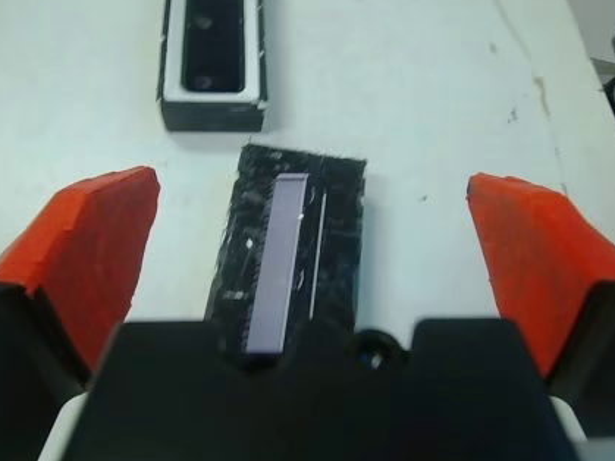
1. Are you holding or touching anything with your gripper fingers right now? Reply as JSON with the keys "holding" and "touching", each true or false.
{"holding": false, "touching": false}
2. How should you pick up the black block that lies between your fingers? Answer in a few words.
Grip its long sides gently.
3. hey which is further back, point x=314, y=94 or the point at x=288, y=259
point x=314, y=94
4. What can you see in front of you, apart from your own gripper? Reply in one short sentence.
Two scuffed, dark rectangular blocks, one with a pale strip and one with a pale frame, on a marked white surface.
